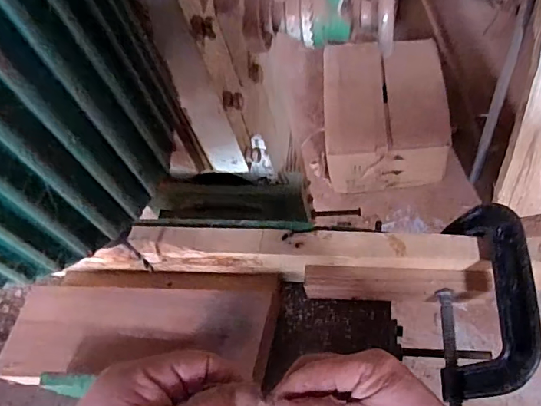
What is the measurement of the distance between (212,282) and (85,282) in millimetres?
146

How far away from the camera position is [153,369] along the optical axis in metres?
0.254

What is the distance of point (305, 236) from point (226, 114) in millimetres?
145

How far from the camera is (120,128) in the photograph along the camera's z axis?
0.276 metres

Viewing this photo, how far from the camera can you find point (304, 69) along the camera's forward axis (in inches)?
73.94

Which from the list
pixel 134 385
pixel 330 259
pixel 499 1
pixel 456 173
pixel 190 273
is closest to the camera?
pixel 134 385

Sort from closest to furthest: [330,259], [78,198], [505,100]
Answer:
[78,198], [330,259], [505,100]

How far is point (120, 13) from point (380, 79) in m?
1.379

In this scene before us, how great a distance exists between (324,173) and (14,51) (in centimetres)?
144.1

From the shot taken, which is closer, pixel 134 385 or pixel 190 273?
pixel 134 385

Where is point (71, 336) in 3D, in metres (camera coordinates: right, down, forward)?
(-0.197, 0.140, 0.517)

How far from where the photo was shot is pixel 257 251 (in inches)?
19.47

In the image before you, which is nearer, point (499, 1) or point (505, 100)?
point (505, 100)

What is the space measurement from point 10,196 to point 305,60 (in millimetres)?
1734

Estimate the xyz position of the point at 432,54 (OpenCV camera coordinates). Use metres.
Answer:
(0.545, -0.490, 1.528)

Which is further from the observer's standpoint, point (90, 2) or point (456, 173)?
point (456, 173)

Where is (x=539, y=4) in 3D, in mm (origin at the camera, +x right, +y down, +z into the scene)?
(582, -428, 956)

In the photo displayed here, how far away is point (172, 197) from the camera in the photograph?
28.55 inches

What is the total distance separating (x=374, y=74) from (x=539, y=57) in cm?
60.2

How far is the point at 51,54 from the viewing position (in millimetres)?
231

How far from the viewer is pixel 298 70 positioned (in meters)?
1.880

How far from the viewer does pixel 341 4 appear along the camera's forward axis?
0.412 m

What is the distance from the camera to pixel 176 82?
1.364 ft
